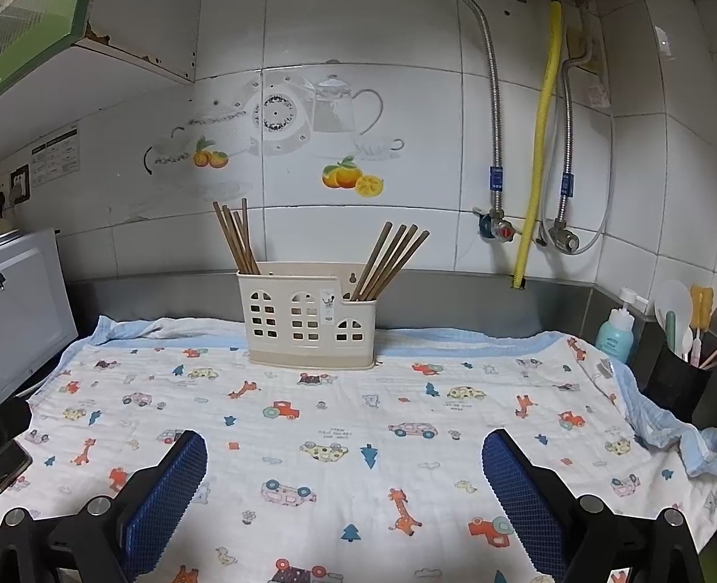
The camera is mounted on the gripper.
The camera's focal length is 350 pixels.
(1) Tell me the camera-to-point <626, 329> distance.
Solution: approx. 0.436 meters
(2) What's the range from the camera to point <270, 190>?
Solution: approx. 0.549 meters
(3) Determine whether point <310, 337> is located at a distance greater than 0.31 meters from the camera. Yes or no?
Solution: yes
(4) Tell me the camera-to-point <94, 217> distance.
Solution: approx. 0.541 meters
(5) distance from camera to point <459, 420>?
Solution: approx. 0.388 meters
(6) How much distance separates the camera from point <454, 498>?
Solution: approx. 0.275 meters
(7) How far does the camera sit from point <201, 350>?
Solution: approx. 0.531 meters
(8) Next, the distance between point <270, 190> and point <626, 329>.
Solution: approx. 0.633 meters
